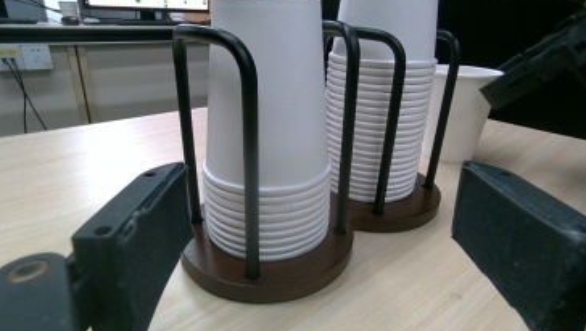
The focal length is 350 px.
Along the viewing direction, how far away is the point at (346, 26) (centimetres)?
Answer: approximately 18.2 centimetres
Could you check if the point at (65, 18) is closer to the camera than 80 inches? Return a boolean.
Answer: true
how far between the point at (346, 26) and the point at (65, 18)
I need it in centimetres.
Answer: approximately 163.4 centimetres
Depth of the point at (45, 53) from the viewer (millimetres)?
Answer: approximately 1256 millimetres
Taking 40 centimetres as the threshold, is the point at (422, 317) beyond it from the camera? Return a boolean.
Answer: false
